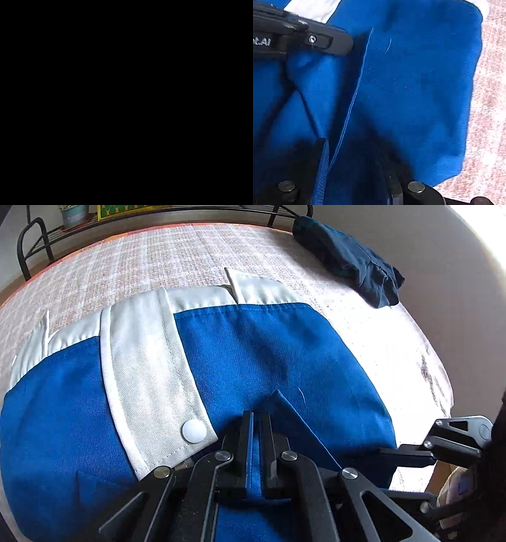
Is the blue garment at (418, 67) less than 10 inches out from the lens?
yep
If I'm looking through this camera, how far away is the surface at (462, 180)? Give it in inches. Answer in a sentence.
That's 5.9 inches.
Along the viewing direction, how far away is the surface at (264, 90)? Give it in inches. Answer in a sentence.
It's roughly 6.6 inches from the lens.
